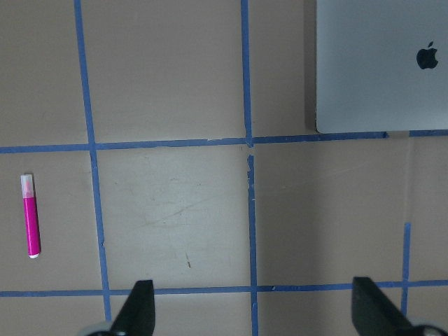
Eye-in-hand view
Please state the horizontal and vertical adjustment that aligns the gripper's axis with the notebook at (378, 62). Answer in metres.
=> right by 0.201 metres and up by 0.175 metres
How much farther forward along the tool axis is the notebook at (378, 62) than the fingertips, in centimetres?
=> 31.2 centimetres
